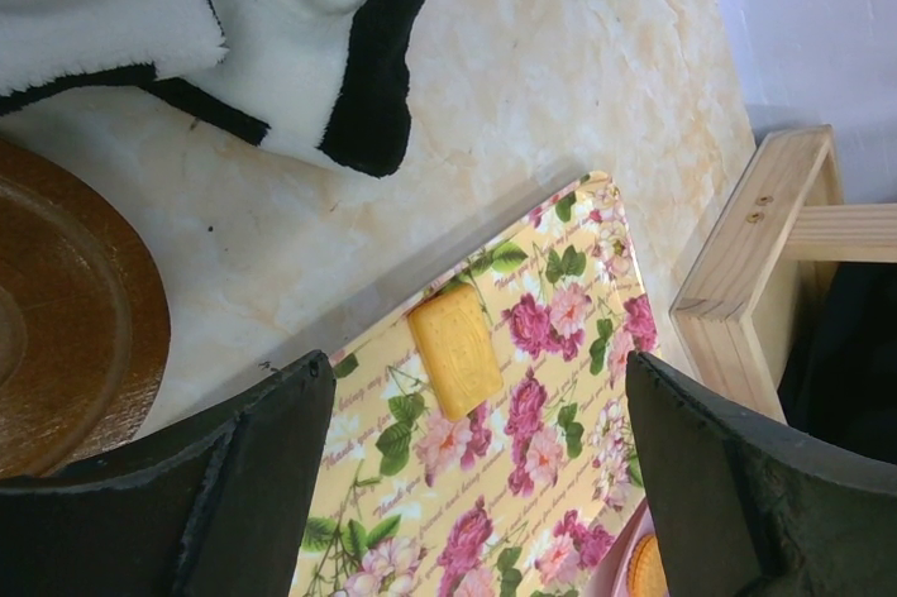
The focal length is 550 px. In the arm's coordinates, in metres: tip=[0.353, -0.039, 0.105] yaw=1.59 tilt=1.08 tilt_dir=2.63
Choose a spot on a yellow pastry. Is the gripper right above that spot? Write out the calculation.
Yellow pastry: pixel (454, 352)
Spot straight below the gripper: (320, 341)
Offset right in the image ≈ 0.060 m
Offset up in the image ≈ -0.007 m
Image right, in the arm's axes = (cos(yaw), sin(yaw)) = (cos(1.59), sin(1.59)) = (-0.019, 1.000)
Image up, in the arm's axes = (-sin(yaw), cos(yaw)) = (-1.000, -0.019)
Move = offset right · image right + offset up · image up = 0.060 · (-0.019, 1.000) + (-0.007) · (-1.000, -0.019) = (0.006, 0.060) m
Goal = tip + move = (0.353, -0.039) + (0.006, 0.060) = (0.359, 0.021) m
Length of the move = √(0.006² + 0.060²) = 0.060 m
Lined up (within 0.02 m)? 0.060 ≥ 0.02, so no
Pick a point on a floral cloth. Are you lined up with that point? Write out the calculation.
Floral cloth: pixel (540, 496)
Spot straight below the gripper: (320, 341)
Offset right in the image ≈ 0.132 m
Offset up in the image ≈ -0.094 m
Image right, in the arm's axes = (cos(yaw), sin(yaw)) = (cos(1.59), sin(1.59)) = (-0.019, 1.000)
Image up, in the arm's axes = (-sin(yaw), cos(yaw)) = (-1.000, -0.019)
Move = offset right · image right + offset up · image up = 0.132 · (-0.019, 1.000) + (-0.094) · (-1.000, -0.019) = (0.091, 0.134) m
Goal = tip + move = (0.353, -0.039) + (0.091, 0.134) = (0.444, 0.095) m
Length of the move = √(0.091² + 0.134²) = 0.162 m
Lined up (within 0.02 m)? 0.162 ≥ 0.02, so no
